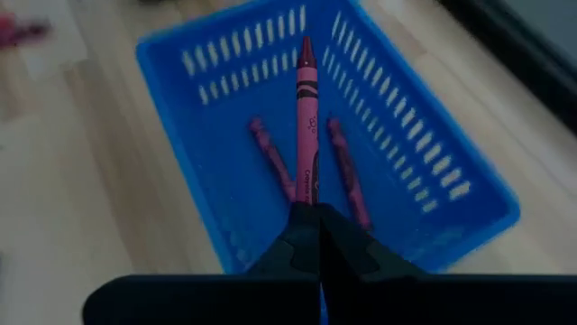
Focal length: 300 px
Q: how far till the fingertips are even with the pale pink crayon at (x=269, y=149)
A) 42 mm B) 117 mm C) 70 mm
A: C
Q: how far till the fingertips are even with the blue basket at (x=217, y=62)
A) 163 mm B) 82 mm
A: B
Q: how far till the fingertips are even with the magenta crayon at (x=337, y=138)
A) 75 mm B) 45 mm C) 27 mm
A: A
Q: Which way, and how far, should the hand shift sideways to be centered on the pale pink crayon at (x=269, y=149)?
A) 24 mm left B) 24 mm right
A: A
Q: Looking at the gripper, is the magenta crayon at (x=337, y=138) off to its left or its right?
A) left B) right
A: B
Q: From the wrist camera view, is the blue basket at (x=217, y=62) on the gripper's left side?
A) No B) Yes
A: B
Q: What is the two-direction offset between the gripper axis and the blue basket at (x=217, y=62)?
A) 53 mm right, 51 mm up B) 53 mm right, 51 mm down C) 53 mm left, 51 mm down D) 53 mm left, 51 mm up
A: D
